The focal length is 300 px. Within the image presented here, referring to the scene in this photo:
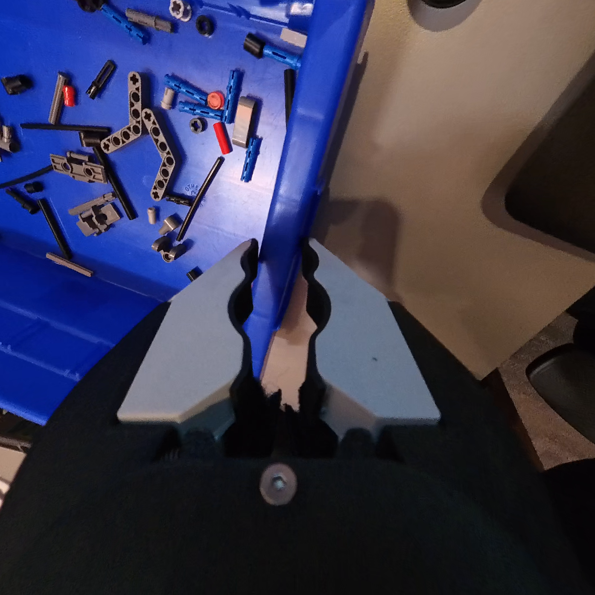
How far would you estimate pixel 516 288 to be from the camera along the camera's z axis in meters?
0.176

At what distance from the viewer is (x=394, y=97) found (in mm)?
137

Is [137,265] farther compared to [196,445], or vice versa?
[137,265]

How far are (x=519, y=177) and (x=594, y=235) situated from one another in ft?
0.135

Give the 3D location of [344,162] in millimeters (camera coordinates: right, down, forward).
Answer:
(24, -72, 157)

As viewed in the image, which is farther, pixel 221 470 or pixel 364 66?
pixel 364 66

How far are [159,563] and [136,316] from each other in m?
0.200

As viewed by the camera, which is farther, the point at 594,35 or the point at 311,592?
the point at 594,35

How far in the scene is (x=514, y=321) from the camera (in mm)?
186

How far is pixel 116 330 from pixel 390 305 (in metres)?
0.188

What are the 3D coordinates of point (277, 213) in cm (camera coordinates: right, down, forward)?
(-0.9, -3.7, 12.8)

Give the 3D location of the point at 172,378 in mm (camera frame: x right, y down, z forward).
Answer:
(-29, 19, 71)

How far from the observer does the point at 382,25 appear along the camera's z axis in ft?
0.407

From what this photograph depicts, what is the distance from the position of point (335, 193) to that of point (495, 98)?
0.262ft

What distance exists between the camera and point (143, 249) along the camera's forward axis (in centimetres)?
21.0

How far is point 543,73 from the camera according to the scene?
124 millimetres

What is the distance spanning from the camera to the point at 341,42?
0.308 ft

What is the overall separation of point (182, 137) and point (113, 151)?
1.86 inches

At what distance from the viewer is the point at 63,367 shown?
0.176 meters

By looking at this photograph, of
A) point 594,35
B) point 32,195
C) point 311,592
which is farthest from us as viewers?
point 32,195

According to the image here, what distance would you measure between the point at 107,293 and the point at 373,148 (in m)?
0.212

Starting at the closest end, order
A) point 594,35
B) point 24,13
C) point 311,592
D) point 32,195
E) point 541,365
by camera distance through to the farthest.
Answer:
point 311,592, point 594,35, point 24,13, point 32,195, point 541,365

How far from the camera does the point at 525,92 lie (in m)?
0.128
